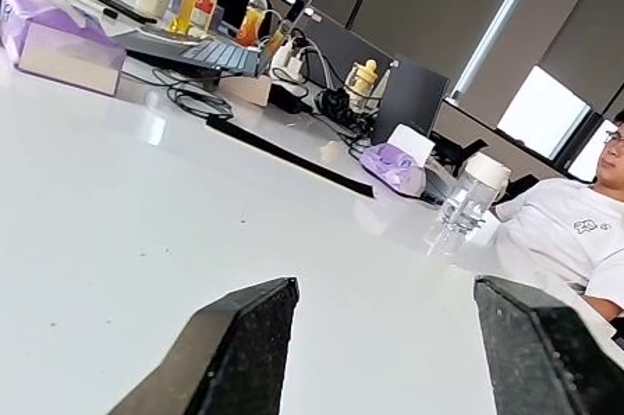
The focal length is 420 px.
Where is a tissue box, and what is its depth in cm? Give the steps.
Position in the image: (56, 46)
Endpoints: (47, 78), (69, 4)
Size in the image = sqrt((69 - 47)^2 + (78 - 4)^2) = 77 px
Physical size ≈ 8.0 cm
Depth = focal length * physical size / size in the image = 420 * 8.0 / 77 = 43.6 cm
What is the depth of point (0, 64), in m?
0.42
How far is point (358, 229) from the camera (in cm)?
56.3
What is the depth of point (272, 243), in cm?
40.7
